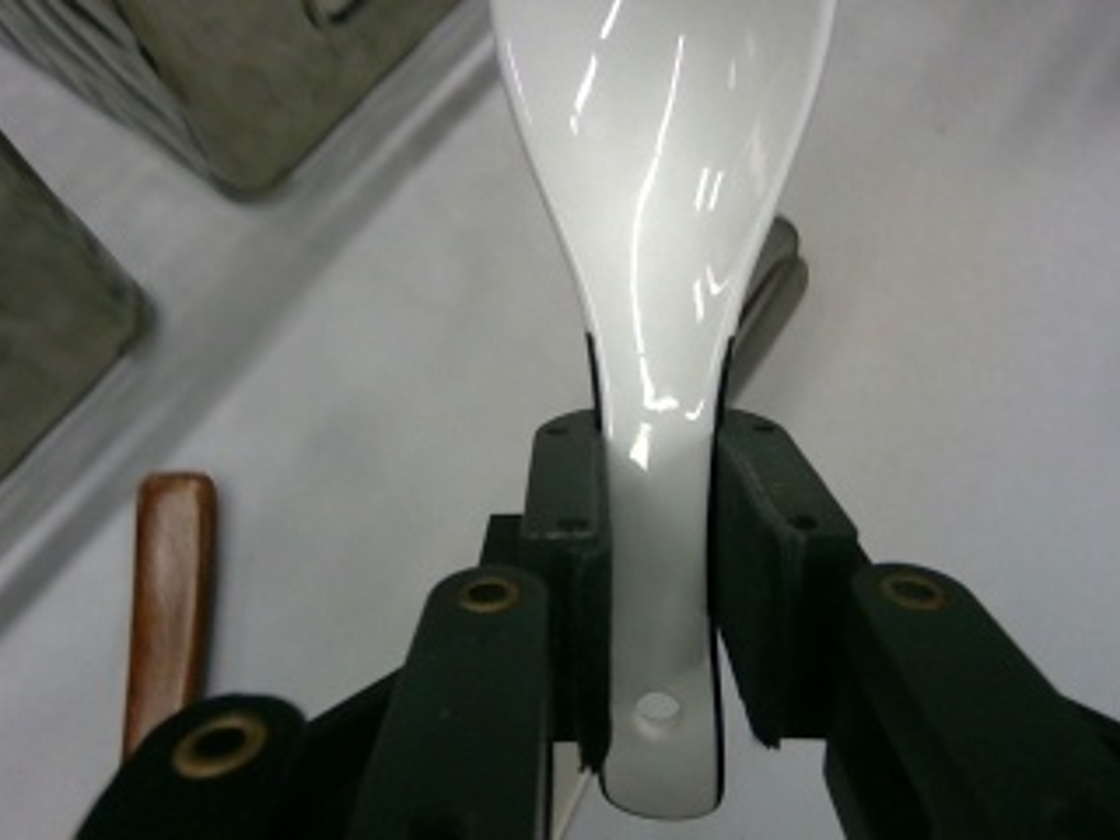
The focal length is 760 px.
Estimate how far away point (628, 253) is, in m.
0.09
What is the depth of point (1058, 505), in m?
0.19
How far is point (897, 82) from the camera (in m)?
0.23
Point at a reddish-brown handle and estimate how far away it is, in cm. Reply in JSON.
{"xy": [166, 649], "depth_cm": 15.4}
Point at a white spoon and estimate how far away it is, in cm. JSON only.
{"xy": [659, 85], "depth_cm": 8.5}
